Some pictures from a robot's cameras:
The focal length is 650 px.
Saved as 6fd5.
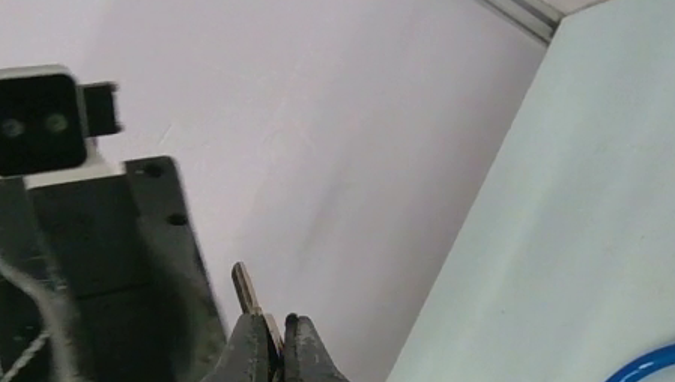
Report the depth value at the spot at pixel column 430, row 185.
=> 79.4 cm
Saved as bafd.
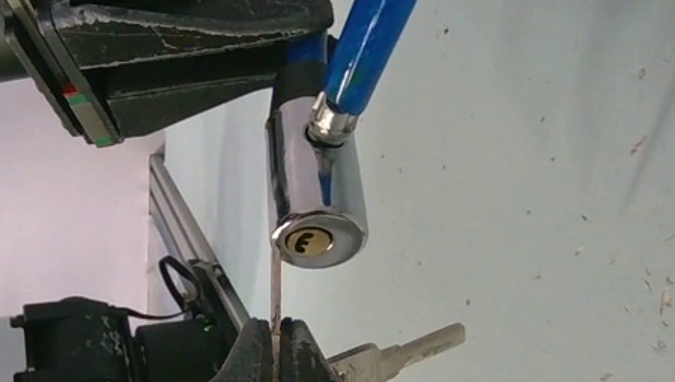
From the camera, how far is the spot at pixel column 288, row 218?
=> 15.7 cm
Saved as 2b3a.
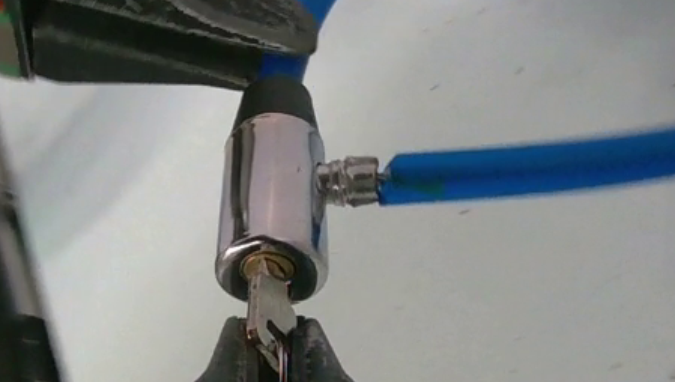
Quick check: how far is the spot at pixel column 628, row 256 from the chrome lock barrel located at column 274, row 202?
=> 15.6 cm
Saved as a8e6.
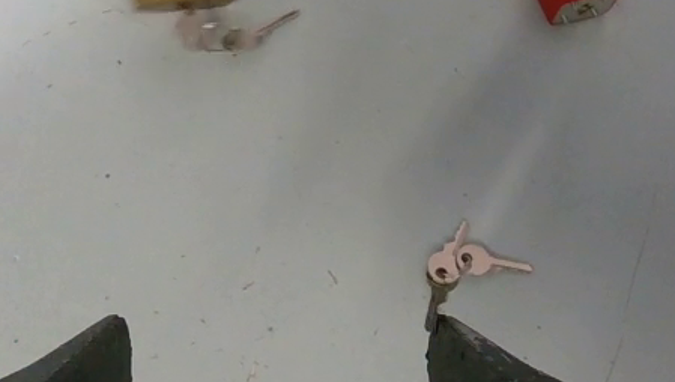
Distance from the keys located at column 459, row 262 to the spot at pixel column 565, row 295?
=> 4.7 cm
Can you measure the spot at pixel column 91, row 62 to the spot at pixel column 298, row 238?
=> 14.8 cm
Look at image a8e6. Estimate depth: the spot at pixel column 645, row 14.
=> 34.5 cm
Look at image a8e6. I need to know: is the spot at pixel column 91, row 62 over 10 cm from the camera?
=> yep
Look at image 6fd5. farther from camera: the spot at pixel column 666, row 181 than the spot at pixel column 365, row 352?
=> nope
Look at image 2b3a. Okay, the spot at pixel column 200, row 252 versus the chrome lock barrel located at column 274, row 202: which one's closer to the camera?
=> the chrome lock barrel located at column 274, row 202
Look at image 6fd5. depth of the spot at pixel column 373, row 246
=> 77.2 cm
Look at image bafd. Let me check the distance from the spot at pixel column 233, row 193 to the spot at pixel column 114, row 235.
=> 35.0 cm
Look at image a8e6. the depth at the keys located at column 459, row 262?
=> 28.3 cm
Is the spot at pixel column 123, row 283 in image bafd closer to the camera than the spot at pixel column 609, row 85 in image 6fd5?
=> nope
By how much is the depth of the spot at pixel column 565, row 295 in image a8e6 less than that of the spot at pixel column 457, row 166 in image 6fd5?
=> 52.5 cm
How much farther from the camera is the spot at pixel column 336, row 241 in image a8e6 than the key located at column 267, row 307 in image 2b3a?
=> 16.8 cm
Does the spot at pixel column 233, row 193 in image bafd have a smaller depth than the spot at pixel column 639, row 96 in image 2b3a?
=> nope
